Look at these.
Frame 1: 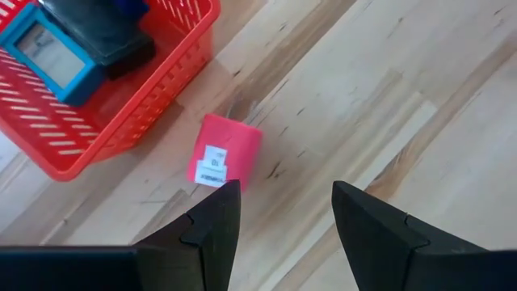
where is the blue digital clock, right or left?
left
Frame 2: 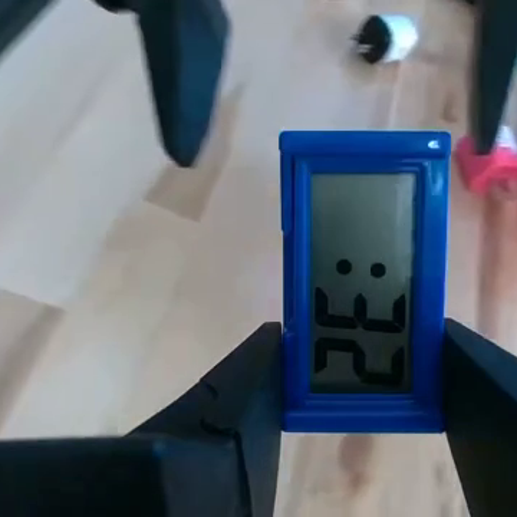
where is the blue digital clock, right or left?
right
